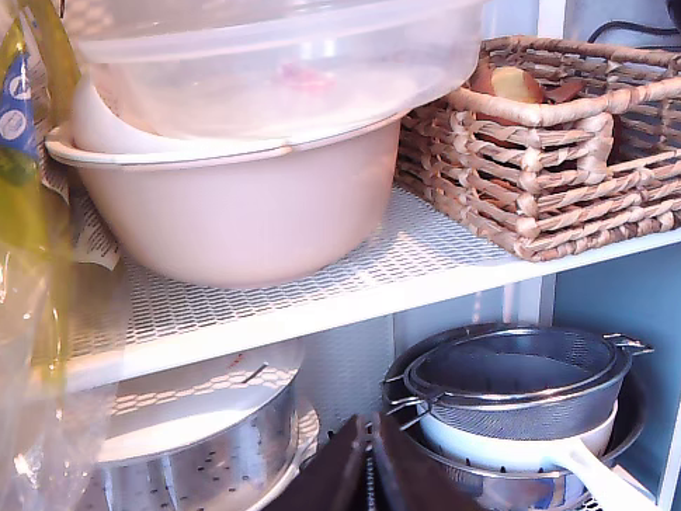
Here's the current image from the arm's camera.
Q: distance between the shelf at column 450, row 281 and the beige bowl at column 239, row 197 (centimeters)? approx. 16.1 centimeters
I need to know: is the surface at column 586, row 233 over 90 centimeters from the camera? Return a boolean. false
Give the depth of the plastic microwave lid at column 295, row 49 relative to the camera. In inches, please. approx. 13.5 inches
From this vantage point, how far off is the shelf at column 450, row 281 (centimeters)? approx. 44.4 centimeters
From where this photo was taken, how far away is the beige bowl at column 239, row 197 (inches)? approx. 14.8 inches
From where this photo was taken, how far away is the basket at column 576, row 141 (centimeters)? approx. 40.3 centimeters
